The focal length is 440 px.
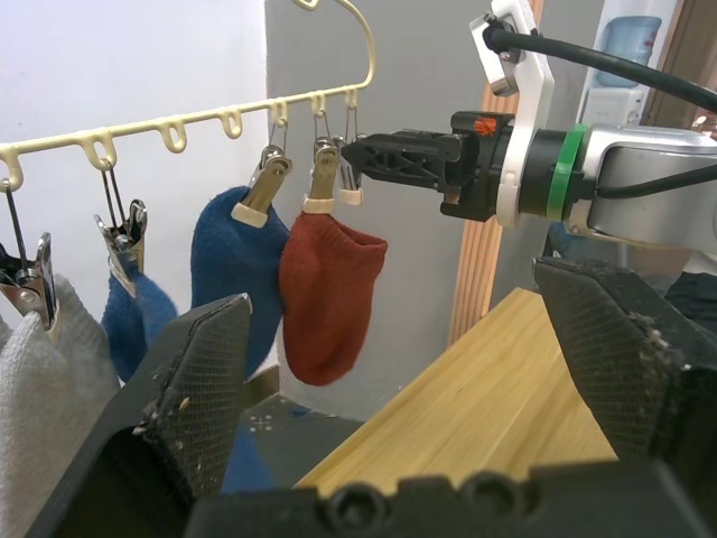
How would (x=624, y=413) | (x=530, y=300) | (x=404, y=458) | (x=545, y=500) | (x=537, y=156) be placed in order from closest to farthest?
(x=545, y=500)
(x=624, y=413)
(x=537, y=156)
(x=404, y=458)
(x=530, y=300)

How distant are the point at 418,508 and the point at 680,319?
0.167ft

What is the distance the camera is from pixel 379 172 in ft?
0.855

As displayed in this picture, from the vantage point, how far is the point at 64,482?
0.058 m

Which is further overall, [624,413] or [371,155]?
[371,155]

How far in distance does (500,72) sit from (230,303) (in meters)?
0.205

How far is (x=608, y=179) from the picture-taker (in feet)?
0.716

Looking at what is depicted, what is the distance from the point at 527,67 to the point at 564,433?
0.330 metres

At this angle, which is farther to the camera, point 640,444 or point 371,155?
point 371,155

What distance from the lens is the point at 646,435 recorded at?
0.219 ft

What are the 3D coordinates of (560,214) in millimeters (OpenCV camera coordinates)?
(108, -27, 233)

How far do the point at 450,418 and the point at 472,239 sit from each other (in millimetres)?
275

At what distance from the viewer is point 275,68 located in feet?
2.847

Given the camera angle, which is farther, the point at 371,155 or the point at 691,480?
the point at 371,155

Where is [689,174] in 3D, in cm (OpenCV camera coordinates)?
(14.7, -4.0, 19.2)

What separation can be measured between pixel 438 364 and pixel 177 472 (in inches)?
17.52

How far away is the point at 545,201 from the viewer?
23.5 centimetres

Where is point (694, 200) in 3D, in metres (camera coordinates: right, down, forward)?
(0.155, -0.030, 0.200)

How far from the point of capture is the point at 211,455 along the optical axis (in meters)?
0.075

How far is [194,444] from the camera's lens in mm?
69

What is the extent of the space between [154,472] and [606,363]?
0.246 ft

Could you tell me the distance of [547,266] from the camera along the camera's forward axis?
0.334ft

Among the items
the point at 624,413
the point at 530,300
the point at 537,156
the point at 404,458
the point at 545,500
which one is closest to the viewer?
the point at 545,500
